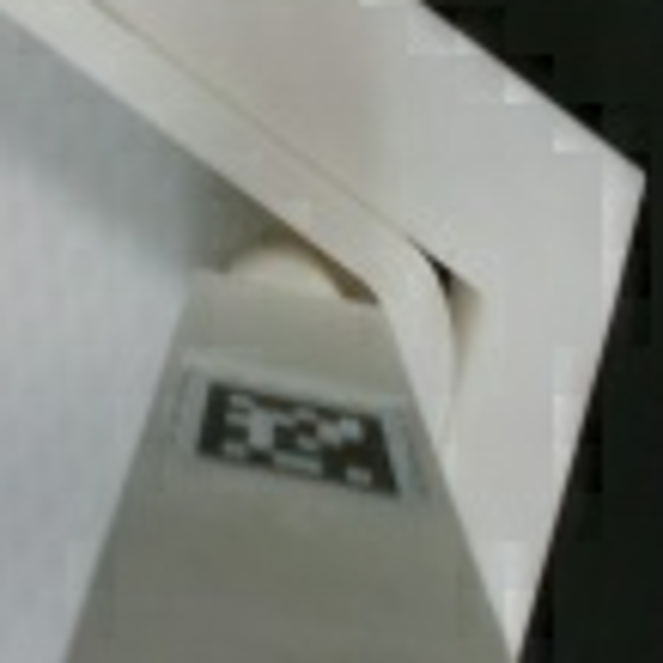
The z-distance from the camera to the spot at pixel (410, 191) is 16.2 cm.
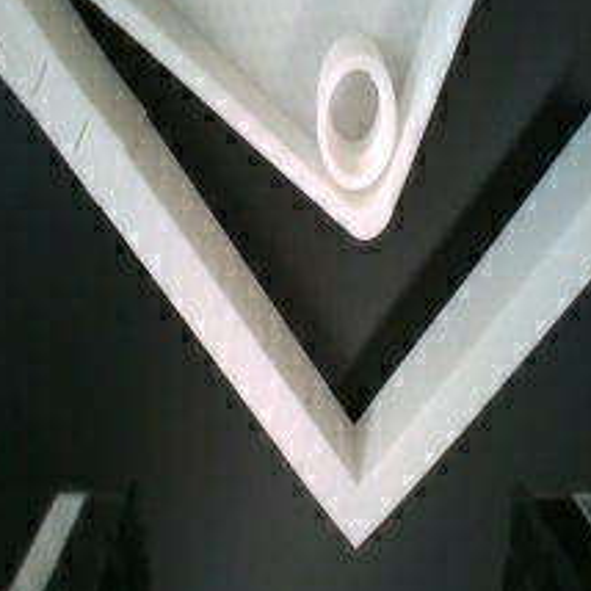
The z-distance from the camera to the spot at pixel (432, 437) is 22.7 cm.
